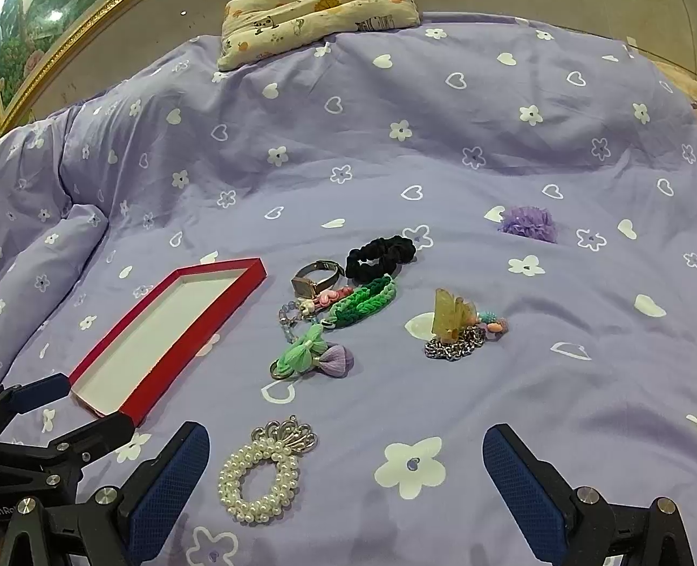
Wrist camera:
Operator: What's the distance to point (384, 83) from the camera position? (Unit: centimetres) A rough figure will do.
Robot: 55
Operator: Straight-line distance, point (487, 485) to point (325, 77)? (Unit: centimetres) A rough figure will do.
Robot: 71
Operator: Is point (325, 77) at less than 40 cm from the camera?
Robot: no
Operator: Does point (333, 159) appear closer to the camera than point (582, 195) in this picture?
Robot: no
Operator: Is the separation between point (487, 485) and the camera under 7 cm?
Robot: no
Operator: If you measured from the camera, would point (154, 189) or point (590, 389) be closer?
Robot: point (590, 389)
